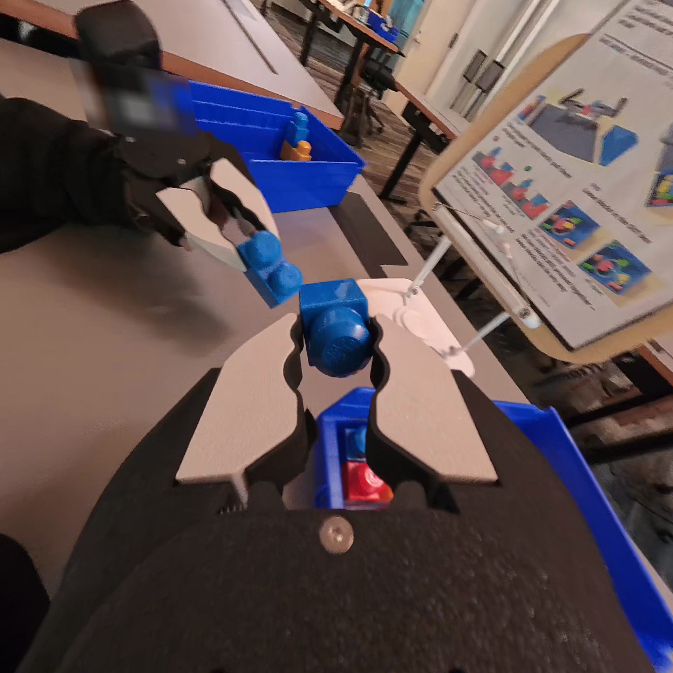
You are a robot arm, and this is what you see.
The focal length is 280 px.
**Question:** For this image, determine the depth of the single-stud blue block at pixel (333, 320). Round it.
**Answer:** 5 in

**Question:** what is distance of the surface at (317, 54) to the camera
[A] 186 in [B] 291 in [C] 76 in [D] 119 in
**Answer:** A

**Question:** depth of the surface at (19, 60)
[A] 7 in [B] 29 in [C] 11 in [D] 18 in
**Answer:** D

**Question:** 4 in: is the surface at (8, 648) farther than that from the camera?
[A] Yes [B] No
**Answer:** A

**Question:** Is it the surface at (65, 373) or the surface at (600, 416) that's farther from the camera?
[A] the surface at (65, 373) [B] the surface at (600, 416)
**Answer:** B

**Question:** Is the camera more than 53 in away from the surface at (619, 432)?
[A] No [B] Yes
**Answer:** B

